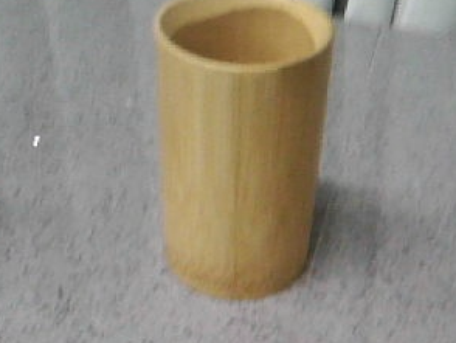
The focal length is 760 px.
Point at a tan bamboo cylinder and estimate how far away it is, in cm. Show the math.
Pixel: (242, 50)
Endpoints: (162, 142), (320, 142)
Size in the image = 320 - 162 = 158 px
Physical size ~ 7.1 cm
Distance = focal length * physical size / size in the image = 760 * 7.1 / 158 = 34.2 cm
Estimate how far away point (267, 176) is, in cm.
34.0
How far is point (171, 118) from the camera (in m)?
0.33
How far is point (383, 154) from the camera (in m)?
0.51
